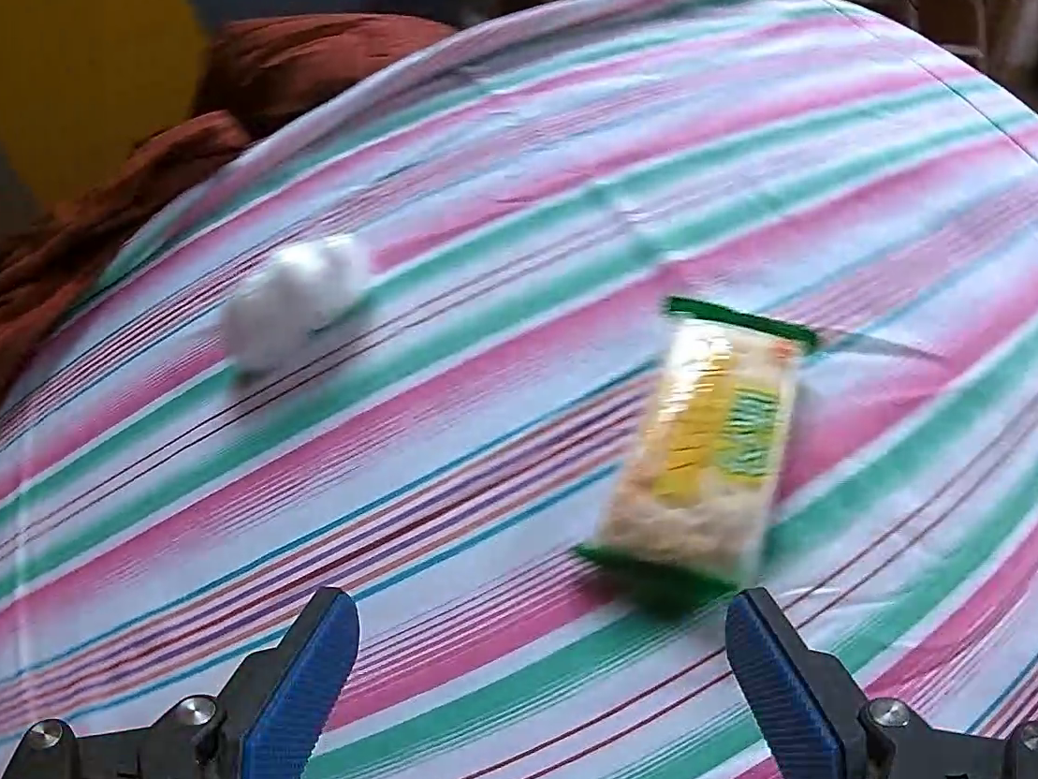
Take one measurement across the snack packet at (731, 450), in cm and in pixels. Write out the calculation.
True size ≈ 5.0 cm
Endpoints: (639, 425), (783, 465)
Apparent size = √((783 − 639)² + (465 − 425)²) = 149 px
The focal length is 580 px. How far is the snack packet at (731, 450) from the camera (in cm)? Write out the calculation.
Depth = focal length × true size ÷ apparent size = 580 × 5.0 ÷ 149 = 19.5 cm
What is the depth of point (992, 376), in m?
0.197
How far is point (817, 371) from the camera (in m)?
0.211
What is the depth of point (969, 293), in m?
0.219
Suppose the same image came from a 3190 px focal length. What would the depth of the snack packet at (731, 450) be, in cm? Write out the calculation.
Depth = focal length × true size ÷ apparent size = 3190 × 5.0 ÷ 149 = 107.0 cm
